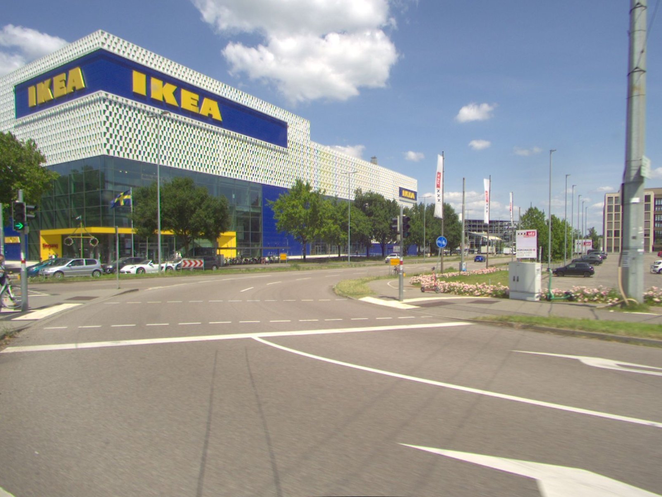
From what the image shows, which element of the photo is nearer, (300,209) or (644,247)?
(644,247)

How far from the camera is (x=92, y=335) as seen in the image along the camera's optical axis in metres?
8.61

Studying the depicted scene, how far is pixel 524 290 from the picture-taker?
1490 centimetres

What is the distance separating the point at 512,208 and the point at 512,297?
50.8m

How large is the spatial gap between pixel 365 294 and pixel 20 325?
40.6 ft

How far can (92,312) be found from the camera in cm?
1236

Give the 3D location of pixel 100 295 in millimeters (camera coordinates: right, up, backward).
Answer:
(-9628, -1929, -17718)

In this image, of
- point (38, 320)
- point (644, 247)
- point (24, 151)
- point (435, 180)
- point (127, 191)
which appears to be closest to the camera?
point (644, 247)

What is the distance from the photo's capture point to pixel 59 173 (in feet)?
166

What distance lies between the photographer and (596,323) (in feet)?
27.2

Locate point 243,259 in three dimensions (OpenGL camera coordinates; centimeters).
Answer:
(-1356, -169, -6409)

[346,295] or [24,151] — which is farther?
[24,151]

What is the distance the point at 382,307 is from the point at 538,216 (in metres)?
65.3

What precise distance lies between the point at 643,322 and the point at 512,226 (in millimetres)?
56169

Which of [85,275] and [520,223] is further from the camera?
[520,223]

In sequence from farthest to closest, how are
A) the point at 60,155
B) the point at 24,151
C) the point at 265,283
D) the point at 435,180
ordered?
the point at 60,155 → the point at 24,151 → the point at 435,180 → the point at 265,283

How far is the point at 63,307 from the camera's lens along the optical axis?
13.7 metres

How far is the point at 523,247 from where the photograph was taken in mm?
61965

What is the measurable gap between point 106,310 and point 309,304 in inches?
256

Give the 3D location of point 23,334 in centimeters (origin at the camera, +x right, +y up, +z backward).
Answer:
(-627, -170, -874)

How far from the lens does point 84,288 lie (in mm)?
21589

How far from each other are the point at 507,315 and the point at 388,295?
764cm

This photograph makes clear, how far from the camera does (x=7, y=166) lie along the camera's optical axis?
143 feet
